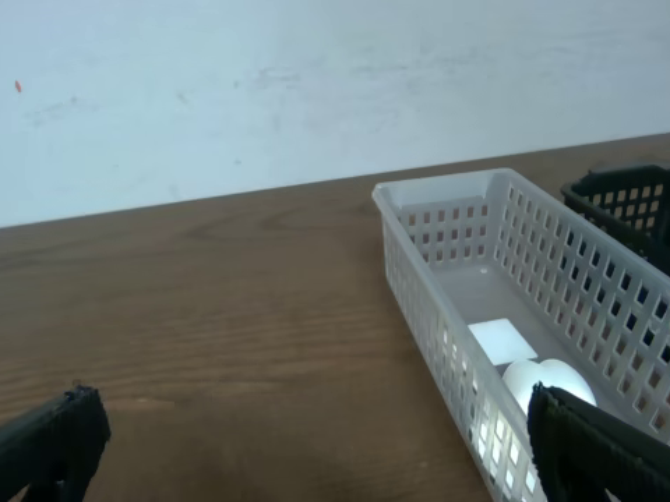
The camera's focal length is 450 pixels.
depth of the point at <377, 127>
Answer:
611mm
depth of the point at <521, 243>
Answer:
388mm
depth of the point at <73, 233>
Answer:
533mm
